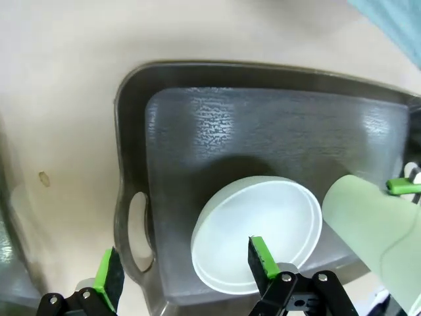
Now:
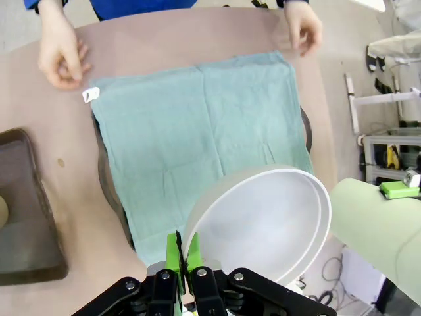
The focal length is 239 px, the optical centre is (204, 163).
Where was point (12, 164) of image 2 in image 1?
out of view
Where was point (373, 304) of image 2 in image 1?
out of view
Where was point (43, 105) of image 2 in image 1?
[21, 60]
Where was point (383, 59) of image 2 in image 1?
out of view
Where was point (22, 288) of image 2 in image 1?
out of view
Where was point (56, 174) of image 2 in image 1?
[36, 197]
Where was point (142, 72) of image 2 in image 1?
[239, 31]
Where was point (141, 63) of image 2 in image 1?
[241, 13]
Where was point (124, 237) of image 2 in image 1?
[142, 297]
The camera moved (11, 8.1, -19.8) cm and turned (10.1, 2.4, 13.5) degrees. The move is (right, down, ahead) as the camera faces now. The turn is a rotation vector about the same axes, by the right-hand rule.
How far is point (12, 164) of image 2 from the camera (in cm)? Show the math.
In image 1: out of view, so can't triangulate
Estimated depth: about 33.5 cm
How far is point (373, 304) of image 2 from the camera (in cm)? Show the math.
In image 1: out of view, so can't triangulate
Estimated depth: about 144.1 cm
